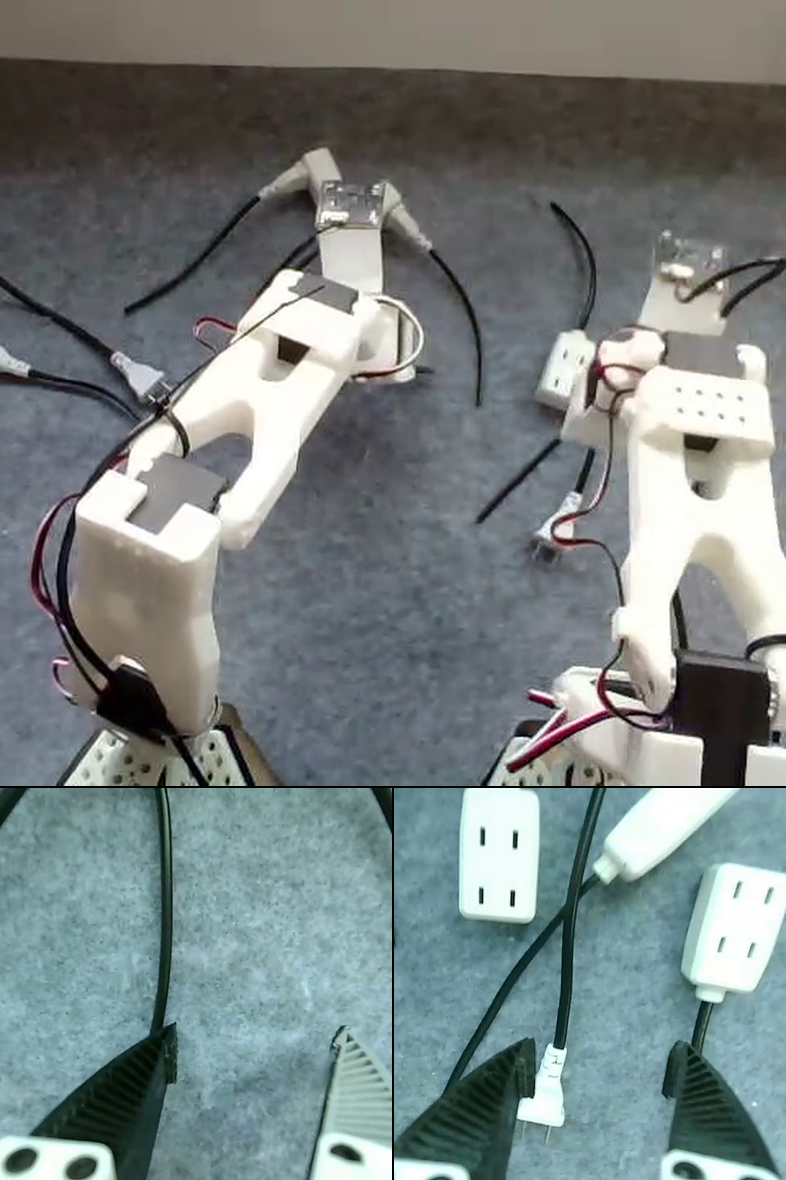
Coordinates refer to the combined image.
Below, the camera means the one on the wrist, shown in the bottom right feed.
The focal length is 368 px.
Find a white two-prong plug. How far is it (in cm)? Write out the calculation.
Pixel: (543, 1094)
Edges: (539, 1123), (554, 1048)
Size in the image = sqrt((554 - 539)^2 + (1123 - 1048)^2) = 76 px
Physical size ≈ 3.6 cm
Distance from the camera = focal length * physical size / size in the image = 368 * 3.6 / 76 = 17.4 cm
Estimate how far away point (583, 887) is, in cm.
14.7
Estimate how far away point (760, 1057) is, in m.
0.174
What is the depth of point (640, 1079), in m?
0.178
